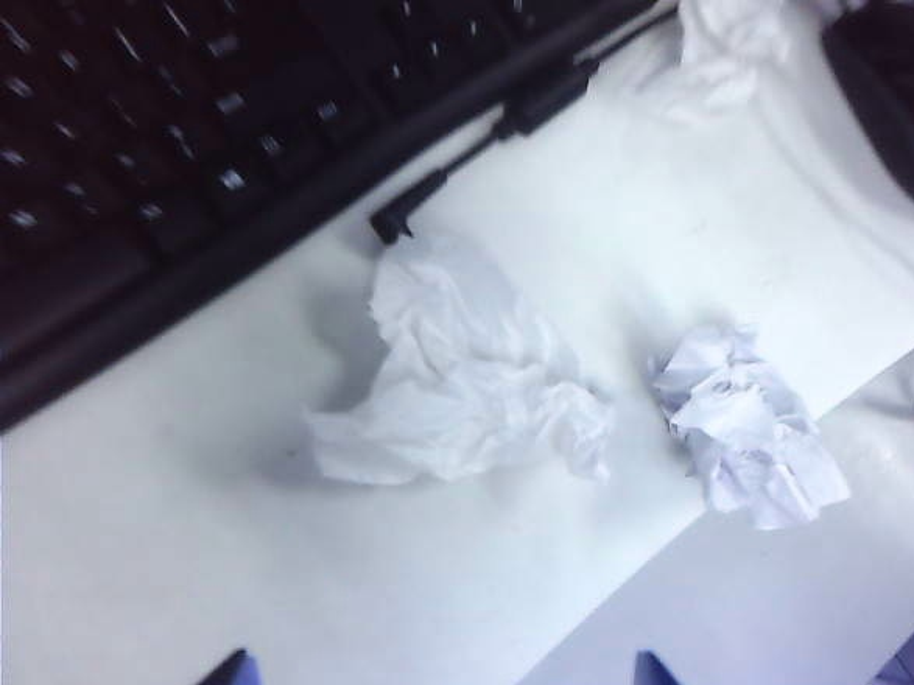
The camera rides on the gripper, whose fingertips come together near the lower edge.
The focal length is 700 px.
- the black keyboard located at (181, 136) separation from fingertips: 21.7 cm
